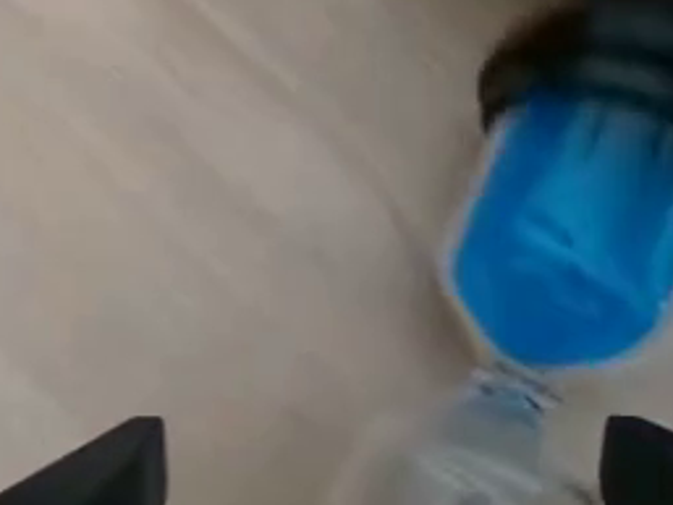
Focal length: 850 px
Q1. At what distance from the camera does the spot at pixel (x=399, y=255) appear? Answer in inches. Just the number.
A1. 5.8

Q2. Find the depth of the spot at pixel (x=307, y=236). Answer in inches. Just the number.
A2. 5.8

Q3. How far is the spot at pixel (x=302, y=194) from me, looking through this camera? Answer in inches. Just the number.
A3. 5.9

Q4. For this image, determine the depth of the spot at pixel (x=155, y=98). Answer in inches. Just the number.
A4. 6.0

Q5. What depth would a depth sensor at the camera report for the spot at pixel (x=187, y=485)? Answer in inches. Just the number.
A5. 5.4

